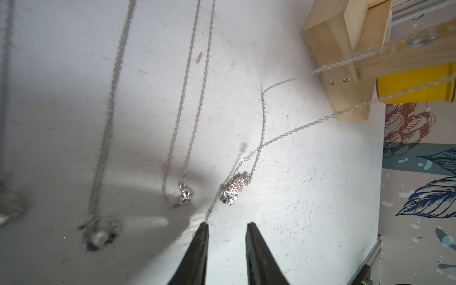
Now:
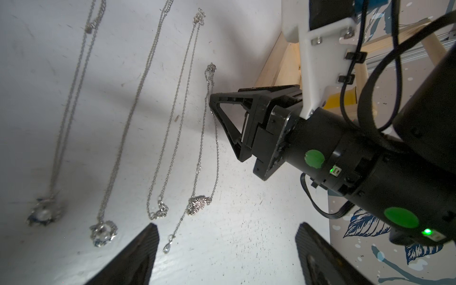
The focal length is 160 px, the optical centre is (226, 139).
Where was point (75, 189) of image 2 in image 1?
[41, 170]
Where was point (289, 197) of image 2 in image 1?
[342, 172]
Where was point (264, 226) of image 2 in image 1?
[313, 207]
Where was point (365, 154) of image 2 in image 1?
moved
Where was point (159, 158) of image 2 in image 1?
[175, 120]
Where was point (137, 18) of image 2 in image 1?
out of view
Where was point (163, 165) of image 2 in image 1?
[183, 131]
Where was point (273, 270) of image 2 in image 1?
[320, 255]
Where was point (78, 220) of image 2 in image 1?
[56, 216]
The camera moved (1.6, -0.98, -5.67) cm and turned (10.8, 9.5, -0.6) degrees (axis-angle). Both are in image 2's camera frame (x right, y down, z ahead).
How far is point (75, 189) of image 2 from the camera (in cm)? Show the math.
In image 1: (41, 170)
Lens distortion: small
With the camera's turn undone = (41, 170) rotated by (-10.8, -9.5, 0.6) degrees = (-55, 213)
Parallax in x = -55 − 75 = -130 px
Pixels from centre = -55 − 226 = -281 px
Depth = (focal length × move right − pixels from centre × move ahead) ÷ parallax = (160 × 1.6 − (-281) × (-5.67)) ÷ (-130) = (256 − 1593.27) ÷ (-130) = -1337.27 ÷ (-130) = 10.3 cm
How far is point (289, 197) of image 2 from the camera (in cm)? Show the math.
In image 1: (342, 172)
Lens distortion: small
With the camera's turn undone = (342, 172) rotated by (-10.8, -9.5, 0.6) degrees = (310, 201)
Parallax in x = 310 − 289 = 21 px
Pixels from centre = 310 − 226 = 84 px
Depth = (focal length × move right − pixels from centre × move ahead) ÷ parallax = (160 × 1.6 − 84 × (-5.67)) ÷ 21 = (256 − (-476.28)) ÷ 21 = 732.28 ÷ 21 = 34.9 cm
